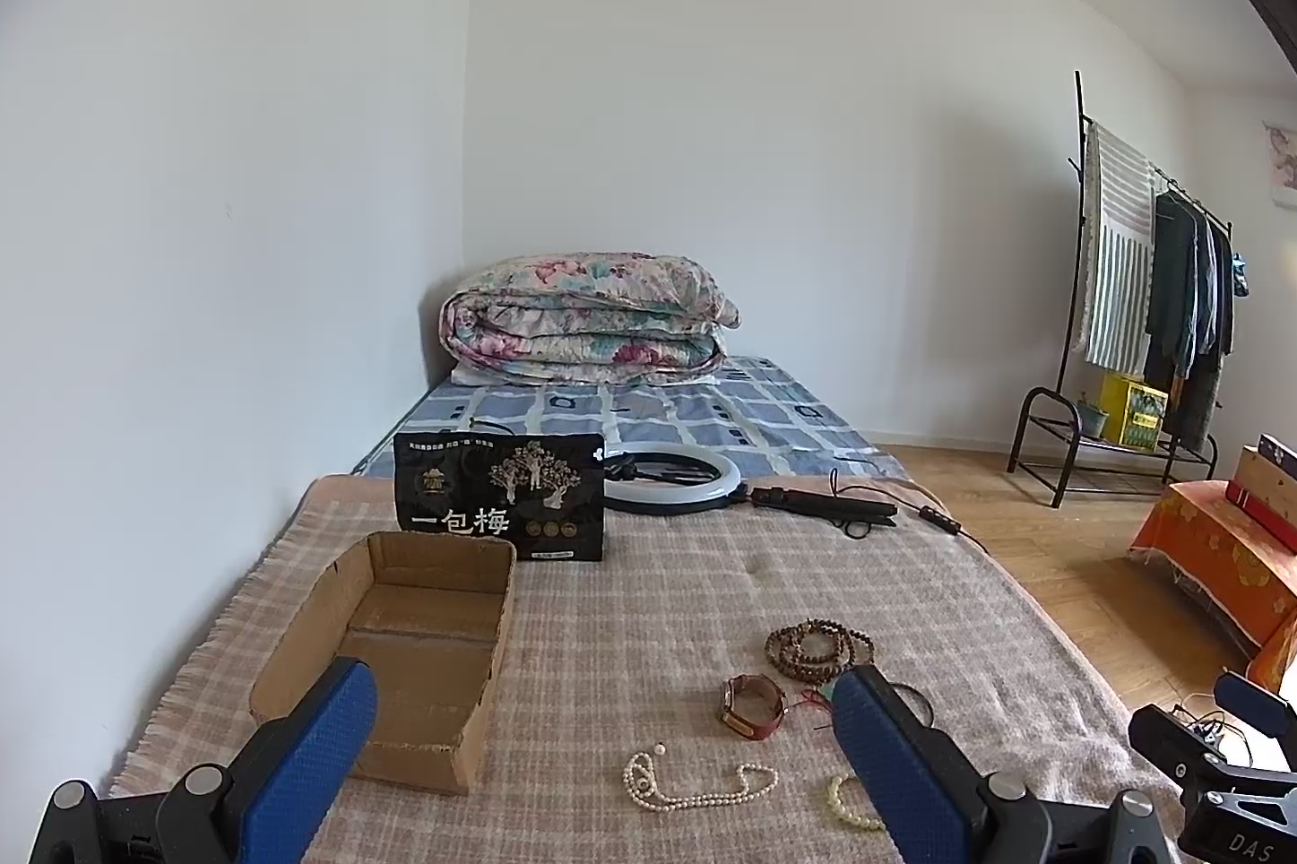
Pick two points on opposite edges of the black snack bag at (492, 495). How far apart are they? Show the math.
Physical size ≈ 23.5 cm
Edge pixels: (394, 494), (602, 497)
Size in the image = sqrt((602 - 394)^2 + (497 - 494)^2) = 208 px
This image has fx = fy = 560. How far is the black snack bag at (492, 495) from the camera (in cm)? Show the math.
Depth = focal length * physical size / size in the image = 560 * 23.5 / 208 = 63.3 cm
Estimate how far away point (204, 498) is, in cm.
49.3
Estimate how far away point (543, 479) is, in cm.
59.7
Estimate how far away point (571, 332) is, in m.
1.325
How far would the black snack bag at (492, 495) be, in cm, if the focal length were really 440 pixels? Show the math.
Depth = focal length * physical size / size in the image = 440 * 23.5 / 208 = 49.7 cm
